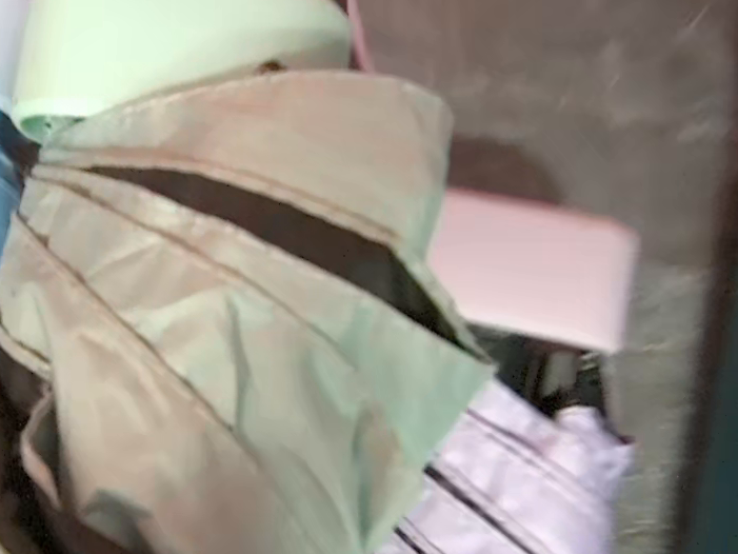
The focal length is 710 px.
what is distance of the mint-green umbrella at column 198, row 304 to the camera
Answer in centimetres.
That's 9.2 centimetres.
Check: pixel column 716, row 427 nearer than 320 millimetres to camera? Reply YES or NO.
YES
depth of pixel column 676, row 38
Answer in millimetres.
Approximately 205 millimetres.
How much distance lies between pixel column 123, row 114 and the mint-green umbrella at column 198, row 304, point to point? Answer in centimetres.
Just about 3.4 centimetres.
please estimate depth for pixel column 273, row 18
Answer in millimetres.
Close to 116 millimetres.
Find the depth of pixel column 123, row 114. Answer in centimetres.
That's 10.6 centimetres.
